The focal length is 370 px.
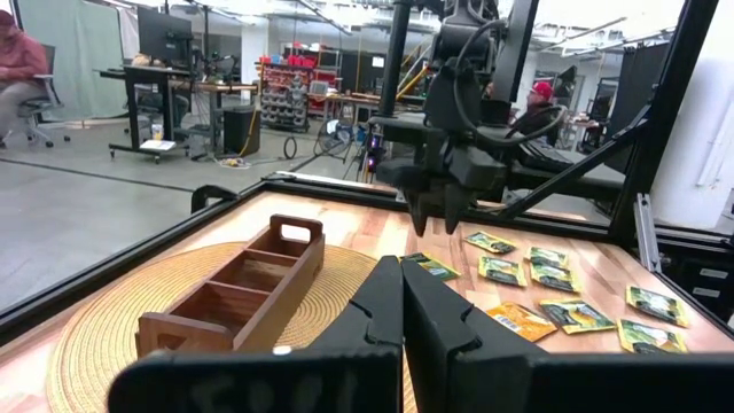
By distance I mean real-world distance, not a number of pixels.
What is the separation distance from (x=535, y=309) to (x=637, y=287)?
0.195 metres

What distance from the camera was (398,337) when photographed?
0.064 metres

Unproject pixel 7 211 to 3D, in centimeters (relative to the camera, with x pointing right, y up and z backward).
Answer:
(-228.4, -1.1, -231.5)

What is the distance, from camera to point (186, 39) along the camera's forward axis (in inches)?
141.39

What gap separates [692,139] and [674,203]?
62.0cm

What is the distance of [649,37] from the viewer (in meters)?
3.547

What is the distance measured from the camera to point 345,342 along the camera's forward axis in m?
0.061

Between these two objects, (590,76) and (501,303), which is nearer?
(501,303)

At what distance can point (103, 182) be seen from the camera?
9.564 ft

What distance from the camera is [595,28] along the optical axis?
147.70 inches

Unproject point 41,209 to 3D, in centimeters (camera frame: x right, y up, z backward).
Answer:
(-214.3, 0.3, -239.6)

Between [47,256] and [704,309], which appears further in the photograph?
[47,256]

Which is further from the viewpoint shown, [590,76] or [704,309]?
[590,76]

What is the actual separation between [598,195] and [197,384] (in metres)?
0.849

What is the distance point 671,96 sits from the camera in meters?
0.621

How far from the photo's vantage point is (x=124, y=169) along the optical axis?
10.589 feet

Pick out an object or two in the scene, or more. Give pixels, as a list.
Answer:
- sachet (432,267)

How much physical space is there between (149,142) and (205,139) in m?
0.518
